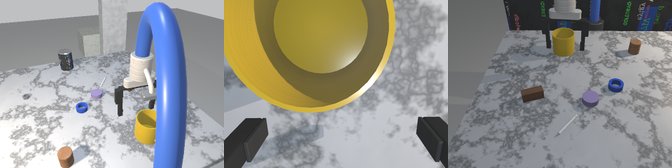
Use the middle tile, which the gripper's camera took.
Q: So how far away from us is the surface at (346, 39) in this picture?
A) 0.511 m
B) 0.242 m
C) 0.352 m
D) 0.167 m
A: D
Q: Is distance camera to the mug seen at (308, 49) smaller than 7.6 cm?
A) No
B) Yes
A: A
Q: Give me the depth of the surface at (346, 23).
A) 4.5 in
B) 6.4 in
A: B
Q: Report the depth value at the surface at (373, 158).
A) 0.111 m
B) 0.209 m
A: B
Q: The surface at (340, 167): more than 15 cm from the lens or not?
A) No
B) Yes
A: B
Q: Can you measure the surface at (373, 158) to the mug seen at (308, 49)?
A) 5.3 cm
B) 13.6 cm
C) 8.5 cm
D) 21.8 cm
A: B
